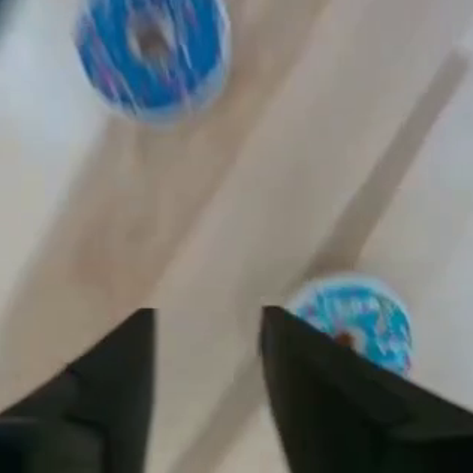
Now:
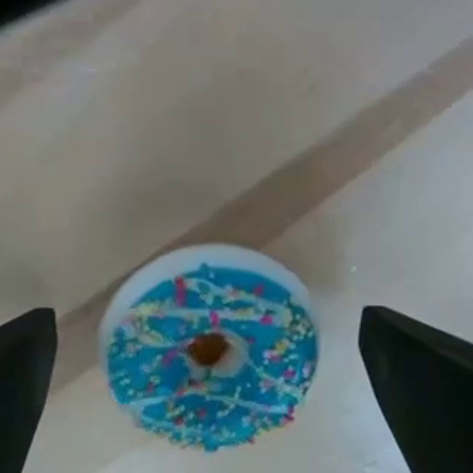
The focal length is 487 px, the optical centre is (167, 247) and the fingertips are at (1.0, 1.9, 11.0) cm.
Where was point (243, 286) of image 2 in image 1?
[344, 297]
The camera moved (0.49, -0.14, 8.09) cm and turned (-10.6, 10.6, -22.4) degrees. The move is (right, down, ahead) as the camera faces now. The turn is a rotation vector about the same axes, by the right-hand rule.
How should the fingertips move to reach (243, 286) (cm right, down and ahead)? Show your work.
Match in image 1: (344, 297)
Lens distortion: too large to triangulate
Estimated depth ≈ 9.9 cm
Right of the camera = (x - centre x) · depth / focal length = (243 - 167) · 9.9 / 487 = 1.5 cm
Down from the camera = (y - centre y) · depth / focal length = (286 - 247) · 9.9 / 487 = 0.8 cm
From the fingertips = (right, down, depth) - fingertips = (1.5, 0.8, 9.9) - (1.0, 1.9, 11.0) = (0.5, -1.1, -1.1) cm
Between the fingers? maybe
